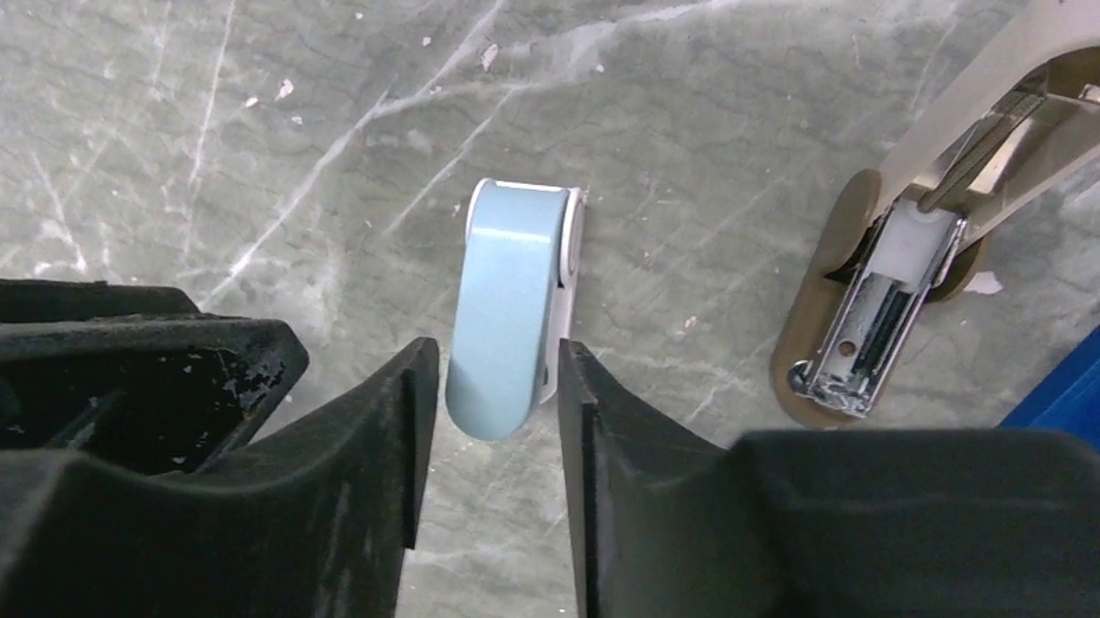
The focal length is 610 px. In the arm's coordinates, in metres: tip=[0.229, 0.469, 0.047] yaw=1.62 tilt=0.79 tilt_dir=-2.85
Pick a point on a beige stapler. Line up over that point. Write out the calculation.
Beige stapler: pixel (1003, 137)
Where the gripper would land: (497, 356)
Gap right in the picture ~ 0.100 m
Gap up in the picture ~ 0.049 m
Picture right, in the arm's axes = (cos(yaw), sin(yaw)) = (cos(1.62), sin(1.62)) = (-0.049, 0.999)
Picture up, in the arm's axes = (-sin(yaw), cos(yaw)) = (-0.999, -0.049)
Move = gap right * picture right + gap up * picture up = 0.100 * (-0.049, 0.999) + 0.049 * (-0.999, -0.049) = (-0.054, 0.097) m
Target = tip + move = (0.229, 0.469) + (-0.054, 0.097) = (0.175, 0.566) m
Length of the move = sqrt((-0.054)**2 + 0.097**2) = 0.111 m
Lined up already (within 0.02 m)? 0.111 >= 0.02, so no
